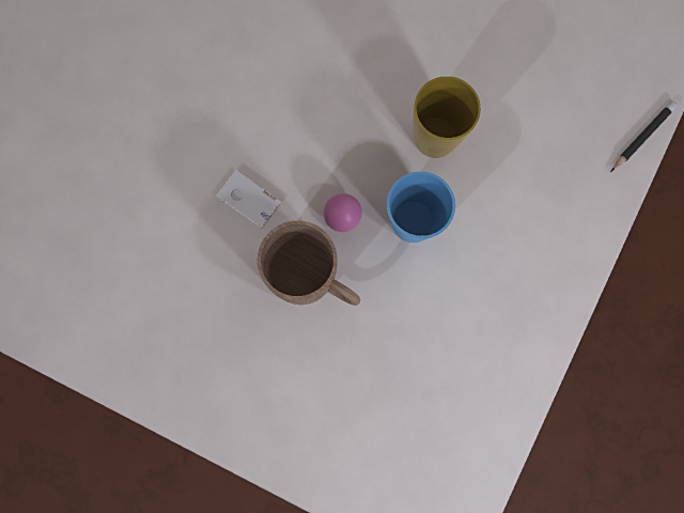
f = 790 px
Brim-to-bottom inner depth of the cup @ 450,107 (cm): 9.5
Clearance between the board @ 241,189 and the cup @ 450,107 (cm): 16.4
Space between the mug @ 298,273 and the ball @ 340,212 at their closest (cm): 1.8
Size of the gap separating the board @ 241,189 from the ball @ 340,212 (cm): 5.0
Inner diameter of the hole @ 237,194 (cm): 1.4
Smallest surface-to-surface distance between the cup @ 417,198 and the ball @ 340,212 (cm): 3.0
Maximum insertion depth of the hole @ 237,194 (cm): 0.4
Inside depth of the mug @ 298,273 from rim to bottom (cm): 7.9
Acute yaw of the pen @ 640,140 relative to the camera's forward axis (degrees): 42
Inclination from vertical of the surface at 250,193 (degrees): 90
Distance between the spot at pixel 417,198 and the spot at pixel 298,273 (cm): 15.5
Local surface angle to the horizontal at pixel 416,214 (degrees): 0
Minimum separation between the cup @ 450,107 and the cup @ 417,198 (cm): 3.3
